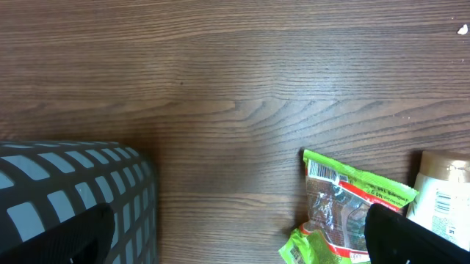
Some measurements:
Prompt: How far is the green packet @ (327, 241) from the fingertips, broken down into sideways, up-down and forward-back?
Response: 4.0 in right; 6.1 in down; 4.5 in forward

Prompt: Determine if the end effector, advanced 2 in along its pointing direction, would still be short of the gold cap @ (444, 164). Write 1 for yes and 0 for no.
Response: 1

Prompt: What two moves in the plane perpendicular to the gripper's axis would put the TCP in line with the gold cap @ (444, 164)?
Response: 9.1 in right; 3.0 in down

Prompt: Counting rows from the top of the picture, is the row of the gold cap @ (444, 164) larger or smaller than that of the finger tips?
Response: smaller

